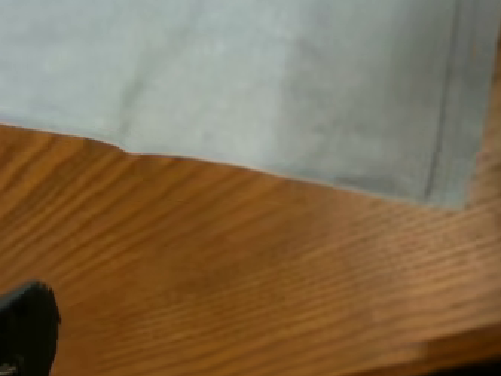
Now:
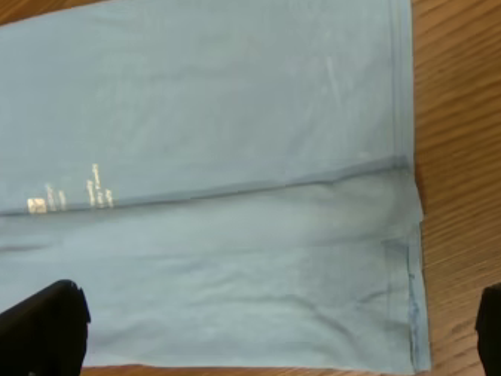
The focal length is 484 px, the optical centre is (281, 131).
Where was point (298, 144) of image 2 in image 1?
out of view
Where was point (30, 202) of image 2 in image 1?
out of view
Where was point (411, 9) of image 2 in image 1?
out of view
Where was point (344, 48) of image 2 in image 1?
out of view
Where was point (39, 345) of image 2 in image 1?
on the gripper
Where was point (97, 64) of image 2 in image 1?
out of view
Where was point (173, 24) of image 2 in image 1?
out of view
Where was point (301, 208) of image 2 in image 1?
out of view
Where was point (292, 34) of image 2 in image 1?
out of view
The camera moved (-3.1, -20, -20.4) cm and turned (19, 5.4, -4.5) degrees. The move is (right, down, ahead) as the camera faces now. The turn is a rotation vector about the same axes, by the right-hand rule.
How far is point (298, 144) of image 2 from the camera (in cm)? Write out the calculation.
Match in image 1: out of view, so can't triangulate
Depth ≈ 37.6 cm
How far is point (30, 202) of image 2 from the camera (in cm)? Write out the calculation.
Match in image 1: out of view, so can't triangulate
Depth ≈ 42.5 cm
